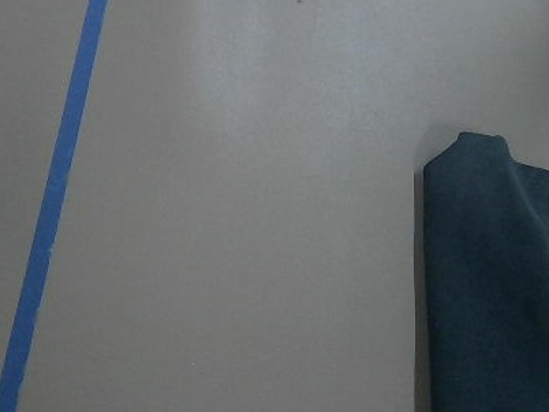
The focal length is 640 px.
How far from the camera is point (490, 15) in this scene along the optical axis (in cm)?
45.2

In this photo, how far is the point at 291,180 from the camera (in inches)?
14.20

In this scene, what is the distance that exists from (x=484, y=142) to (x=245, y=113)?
146 mm

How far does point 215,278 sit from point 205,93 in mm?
106

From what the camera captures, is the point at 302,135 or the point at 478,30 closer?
the point at 302,135

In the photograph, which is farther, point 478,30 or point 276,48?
point 478,30

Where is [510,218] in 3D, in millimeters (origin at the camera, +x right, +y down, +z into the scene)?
(134, 7, 377)

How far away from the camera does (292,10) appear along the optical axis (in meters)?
0.395

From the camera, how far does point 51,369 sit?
28.8 centimetres

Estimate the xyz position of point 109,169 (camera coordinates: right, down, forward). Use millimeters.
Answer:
(-86, -19, 324)

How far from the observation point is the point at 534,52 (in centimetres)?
45.6

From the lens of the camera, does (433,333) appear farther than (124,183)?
Yes

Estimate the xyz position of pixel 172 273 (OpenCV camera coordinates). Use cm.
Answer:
(-5.2, 3.4, 32.1)

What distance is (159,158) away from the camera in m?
0.336

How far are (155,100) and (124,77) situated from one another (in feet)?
0.068

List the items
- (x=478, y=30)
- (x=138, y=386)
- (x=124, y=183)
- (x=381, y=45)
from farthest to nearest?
(x=478, y=30) > (x=381, y=45) > (x=124, y=183) > (x=138, y=386)

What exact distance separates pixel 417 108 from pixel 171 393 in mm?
230

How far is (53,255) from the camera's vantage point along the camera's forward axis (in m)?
0.302

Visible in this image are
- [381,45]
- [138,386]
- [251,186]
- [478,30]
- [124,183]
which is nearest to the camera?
[138,386]

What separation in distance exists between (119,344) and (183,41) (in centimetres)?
17.4

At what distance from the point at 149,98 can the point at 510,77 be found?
0.248 m

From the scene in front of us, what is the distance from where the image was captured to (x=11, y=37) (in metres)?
0.325

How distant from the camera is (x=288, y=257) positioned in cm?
34.7
